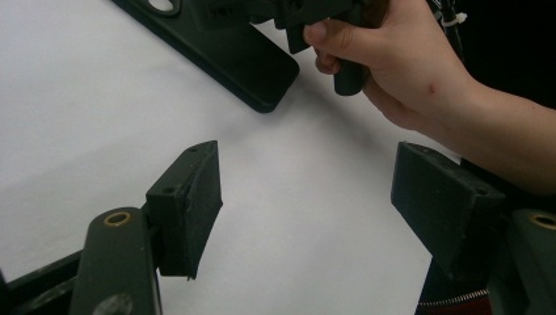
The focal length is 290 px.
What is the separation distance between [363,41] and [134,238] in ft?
0.601

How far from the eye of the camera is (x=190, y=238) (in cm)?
7.5

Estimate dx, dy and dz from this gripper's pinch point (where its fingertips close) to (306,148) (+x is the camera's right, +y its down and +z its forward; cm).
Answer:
(1.3, -0.9, 11.9)

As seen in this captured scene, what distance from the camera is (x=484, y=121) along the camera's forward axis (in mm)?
206

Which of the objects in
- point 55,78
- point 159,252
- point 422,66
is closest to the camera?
point 159,252

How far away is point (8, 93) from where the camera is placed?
144 mm

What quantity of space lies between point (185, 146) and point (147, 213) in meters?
0.112

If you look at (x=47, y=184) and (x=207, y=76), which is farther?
(x=207, y=76)

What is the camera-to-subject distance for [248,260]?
0.540 ft

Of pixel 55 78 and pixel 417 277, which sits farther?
pixel 417 277

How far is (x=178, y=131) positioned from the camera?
0.181 metres

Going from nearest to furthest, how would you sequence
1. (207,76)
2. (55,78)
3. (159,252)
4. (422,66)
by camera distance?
(159,252) → (55,78) → (422,66) → (207,76)

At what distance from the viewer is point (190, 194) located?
0.075 metres

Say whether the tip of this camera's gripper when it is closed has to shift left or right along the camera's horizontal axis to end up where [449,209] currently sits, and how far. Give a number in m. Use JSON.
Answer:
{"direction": "right", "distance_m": 0.038}

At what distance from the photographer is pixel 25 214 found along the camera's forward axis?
4.93 inches

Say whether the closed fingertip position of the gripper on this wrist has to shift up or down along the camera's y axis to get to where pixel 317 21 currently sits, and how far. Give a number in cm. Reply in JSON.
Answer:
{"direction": "up", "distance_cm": 9.1}

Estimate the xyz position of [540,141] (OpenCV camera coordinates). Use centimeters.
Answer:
(19.5, -1.2, 21.0)

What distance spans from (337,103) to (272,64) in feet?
0.259

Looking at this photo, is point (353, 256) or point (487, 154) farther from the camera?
point (487, 154)

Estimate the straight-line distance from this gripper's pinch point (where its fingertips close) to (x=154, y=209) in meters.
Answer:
0.059

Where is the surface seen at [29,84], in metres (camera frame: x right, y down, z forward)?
(-0.133, -0.039, 0.151)

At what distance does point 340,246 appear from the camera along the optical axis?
202 mm

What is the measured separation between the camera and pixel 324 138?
0.248 metres

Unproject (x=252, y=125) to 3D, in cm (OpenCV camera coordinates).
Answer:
(-1.9, -2.4, 21.4)

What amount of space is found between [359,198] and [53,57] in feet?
0.753

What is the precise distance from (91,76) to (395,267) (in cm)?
24.7

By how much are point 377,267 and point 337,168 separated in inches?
3.18
